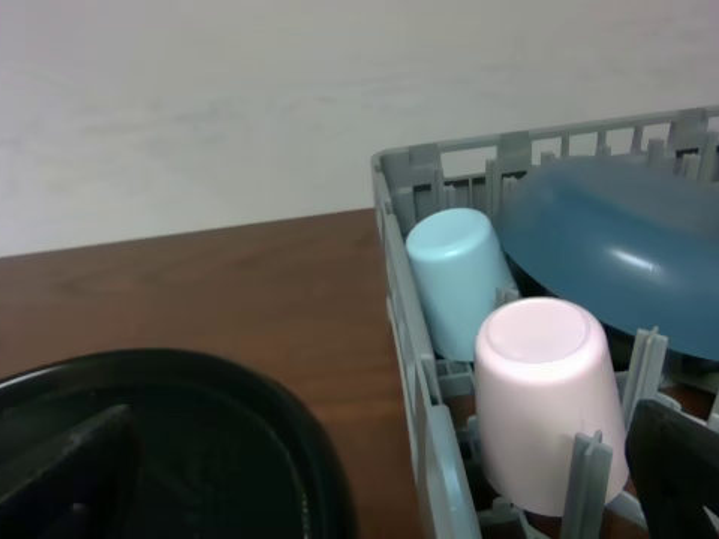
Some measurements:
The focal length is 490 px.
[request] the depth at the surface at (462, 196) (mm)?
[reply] 518 mm
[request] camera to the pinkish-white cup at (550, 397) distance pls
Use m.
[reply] 0.195 m
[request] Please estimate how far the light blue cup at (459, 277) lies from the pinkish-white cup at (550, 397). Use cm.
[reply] 11.4 cm
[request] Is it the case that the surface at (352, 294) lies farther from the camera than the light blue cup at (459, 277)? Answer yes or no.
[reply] yes
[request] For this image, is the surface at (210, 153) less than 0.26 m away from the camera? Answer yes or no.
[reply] no
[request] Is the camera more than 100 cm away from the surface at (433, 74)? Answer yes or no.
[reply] no
